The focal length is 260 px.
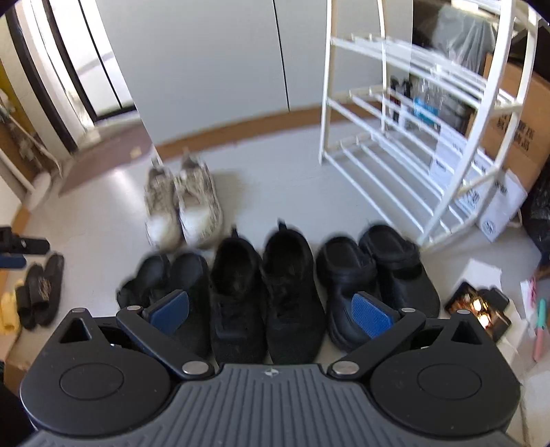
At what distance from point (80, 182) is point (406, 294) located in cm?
136.6

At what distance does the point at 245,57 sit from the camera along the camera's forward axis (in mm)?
643

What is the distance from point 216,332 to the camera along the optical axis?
17.84 inches

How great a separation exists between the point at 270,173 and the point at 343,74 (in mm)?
445

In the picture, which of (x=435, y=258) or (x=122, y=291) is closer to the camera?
(x=122, y=291)

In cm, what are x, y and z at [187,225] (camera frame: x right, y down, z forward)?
(-21.4, -2.1, 62.0)

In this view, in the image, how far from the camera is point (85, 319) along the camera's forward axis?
6.5 centimetres

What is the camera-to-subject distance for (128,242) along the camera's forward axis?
27.35 inches

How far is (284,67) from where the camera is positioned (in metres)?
0.693

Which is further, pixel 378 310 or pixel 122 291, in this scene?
pixel 122 291

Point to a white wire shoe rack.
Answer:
(413, 138)

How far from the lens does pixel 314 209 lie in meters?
0.666

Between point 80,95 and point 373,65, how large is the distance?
1.667 metres

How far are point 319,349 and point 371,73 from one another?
0.881 metres

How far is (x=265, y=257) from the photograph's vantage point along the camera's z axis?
1.645 feet

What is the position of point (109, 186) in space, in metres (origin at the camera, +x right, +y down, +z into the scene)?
(-0.674, -0.196, 0.896)

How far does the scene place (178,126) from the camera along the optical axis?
0.784 meters

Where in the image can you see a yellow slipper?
[7,312]
